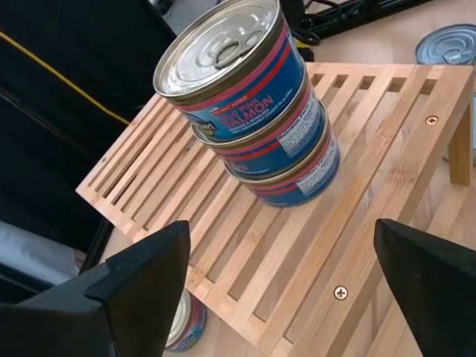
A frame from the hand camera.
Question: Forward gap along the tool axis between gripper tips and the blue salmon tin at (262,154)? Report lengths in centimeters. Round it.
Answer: About 10 cm along the axis.

